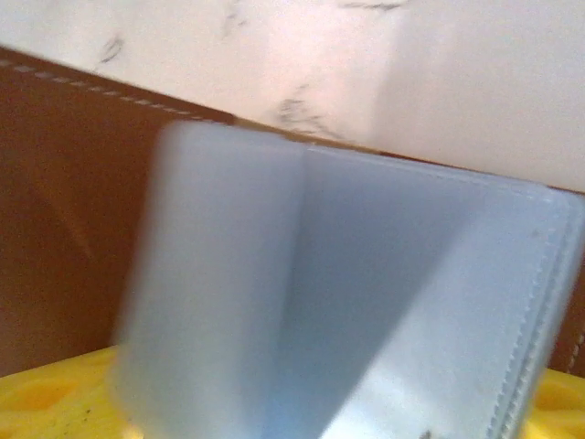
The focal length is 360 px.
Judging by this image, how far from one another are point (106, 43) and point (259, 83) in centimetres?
7.5

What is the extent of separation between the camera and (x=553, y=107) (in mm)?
84

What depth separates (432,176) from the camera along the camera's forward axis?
0.214 ft

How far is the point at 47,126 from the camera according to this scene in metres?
0.075

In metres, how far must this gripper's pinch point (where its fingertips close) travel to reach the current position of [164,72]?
0.110

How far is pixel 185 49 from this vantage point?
12.8 centimetres

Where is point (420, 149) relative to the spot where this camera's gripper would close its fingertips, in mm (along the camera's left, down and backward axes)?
(-34, -56, -3)

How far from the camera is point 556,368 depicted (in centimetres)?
8.3

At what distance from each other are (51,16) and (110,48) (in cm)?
4.2

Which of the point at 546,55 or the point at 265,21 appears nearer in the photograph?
the point at 546,55

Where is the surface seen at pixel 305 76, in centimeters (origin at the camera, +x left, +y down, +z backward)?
(-0.4, -4.5, -10.9)

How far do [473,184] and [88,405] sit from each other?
7.9 centimetres

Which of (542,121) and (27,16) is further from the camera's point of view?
(27,16)

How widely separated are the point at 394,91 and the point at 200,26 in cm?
7.3

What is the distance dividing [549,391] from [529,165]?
0.165 ft

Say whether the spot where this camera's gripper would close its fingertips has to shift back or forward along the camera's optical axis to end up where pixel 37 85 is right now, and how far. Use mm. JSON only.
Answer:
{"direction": "back", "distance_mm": 20}

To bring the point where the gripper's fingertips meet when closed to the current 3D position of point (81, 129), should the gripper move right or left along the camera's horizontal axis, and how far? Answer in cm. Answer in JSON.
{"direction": "left", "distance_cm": 4.8}

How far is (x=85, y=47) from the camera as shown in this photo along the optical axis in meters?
0.149

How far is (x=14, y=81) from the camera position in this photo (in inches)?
2.77

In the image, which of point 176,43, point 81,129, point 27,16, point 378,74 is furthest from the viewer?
point 27,16

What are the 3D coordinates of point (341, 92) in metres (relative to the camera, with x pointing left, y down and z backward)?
(-0.014, -0.038, -0.105)

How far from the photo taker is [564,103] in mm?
83

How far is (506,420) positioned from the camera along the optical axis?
0.061 m

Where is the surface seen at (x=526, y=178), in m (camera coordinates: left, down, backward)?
(-0.057, -0.011, -0.087)

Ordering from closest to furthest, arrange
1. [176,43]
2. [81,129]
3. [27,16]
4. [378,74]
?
1. [81,129]
2. [378,74]
3. [176,43]
4. [27,16]
